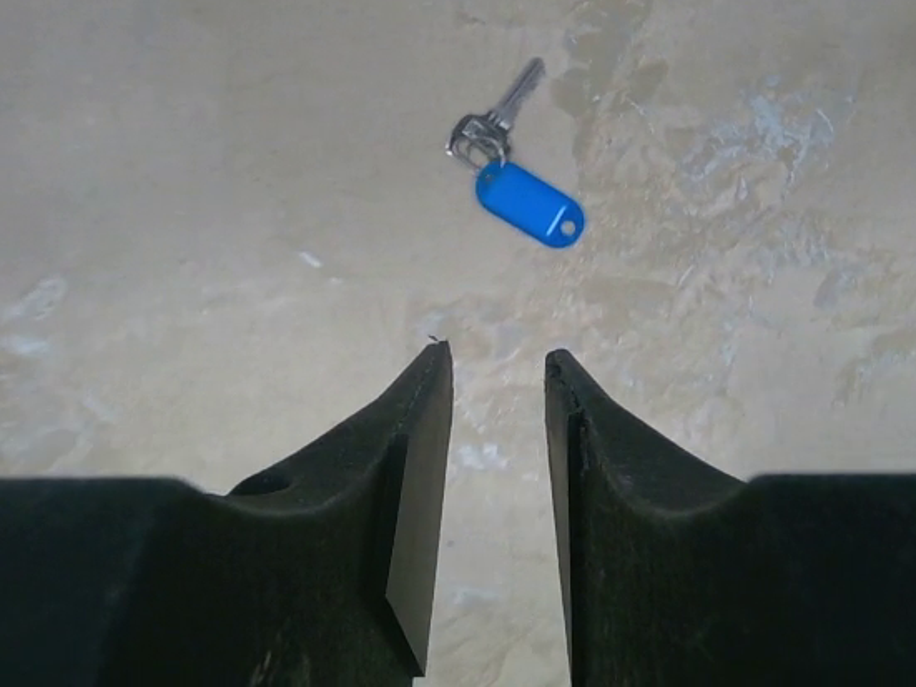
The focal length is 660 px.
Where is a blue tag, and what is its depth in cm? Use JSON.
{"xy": [511, 192], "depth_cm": 26.9}
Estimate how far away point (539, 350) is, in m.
0.283
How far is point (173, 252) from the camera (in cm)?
27.4
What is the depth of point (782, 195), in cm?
27.7
